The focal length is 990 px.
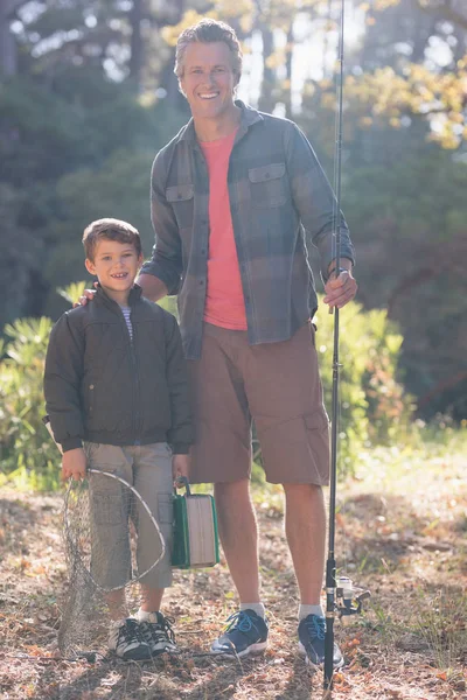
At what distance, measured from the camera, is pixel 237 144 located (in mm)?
3648

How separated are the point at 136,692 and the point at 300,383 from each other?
3.90 ft

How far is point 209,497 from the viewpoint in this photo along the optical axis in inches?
138

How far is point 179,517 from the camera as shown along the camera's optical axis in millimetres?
3504

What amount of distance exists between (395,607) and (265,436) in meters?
1.21

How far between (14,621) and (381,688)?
4.74ft

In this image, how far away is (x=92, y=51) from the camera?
78.9ft

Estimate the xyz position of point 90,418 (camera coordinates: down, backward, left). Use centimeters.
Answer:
(24, -351, 51)

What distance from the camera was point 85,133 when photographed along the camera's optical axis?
63.5 feet

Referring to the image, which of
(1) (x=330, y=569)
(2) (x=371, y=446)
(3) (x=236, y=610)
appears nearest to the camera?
(1) (x=330, y=569)

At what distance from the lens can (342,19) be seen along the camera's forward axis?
3439 mm

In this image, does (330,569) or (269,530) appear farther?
(269,530)

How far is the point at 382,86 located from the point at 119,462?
7.78 meters

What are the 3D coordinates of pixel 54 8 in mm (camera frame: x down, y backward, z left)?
(-7857, -22891, 4123)

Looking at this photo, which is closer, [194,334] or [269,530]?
[194,334]

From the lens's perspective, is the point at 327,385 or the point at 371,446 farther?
the point at 371,446

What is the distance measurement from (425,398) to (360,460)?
6061mm

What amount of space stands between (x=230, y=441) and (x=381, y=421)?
630 cm

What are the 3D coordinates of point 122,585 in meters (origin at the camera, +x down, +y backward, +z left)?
(0.83, -3.51, 0.39)

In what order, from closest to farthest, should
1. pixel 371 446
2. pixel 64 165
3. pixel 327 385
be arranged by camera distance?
1. pixel 327 385
2. pixel 371 446
3. pixel 64 165

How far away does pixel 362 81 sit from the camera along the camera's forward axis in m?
10.8

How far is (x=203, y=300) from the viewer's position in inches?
145

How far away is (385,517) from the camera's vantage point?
620cm
